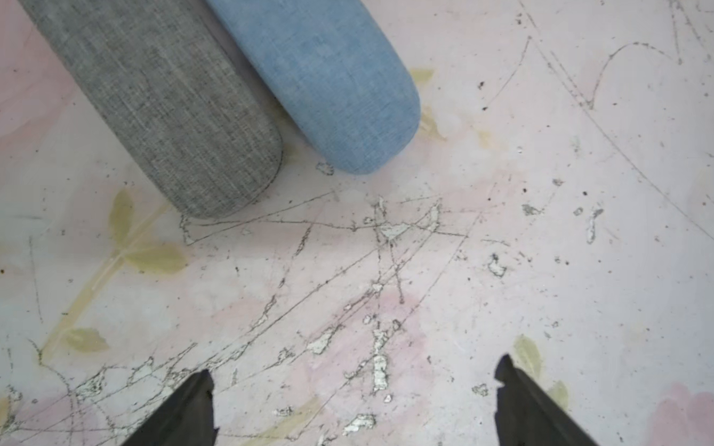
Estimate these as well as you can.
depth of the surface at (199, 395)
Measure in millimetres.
about 88 mm
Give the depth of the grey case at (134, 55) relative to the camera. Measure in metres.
about 0.151 m
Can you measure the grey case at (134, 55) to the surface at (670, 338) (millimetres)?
about 325 mm
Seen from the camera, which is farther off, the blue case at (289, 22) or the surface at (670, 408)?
the surface at (670, 408)
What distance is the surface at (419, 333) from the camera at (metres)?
about 0.205 m
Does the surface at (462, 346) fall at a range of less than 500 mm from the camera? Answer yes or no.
yes
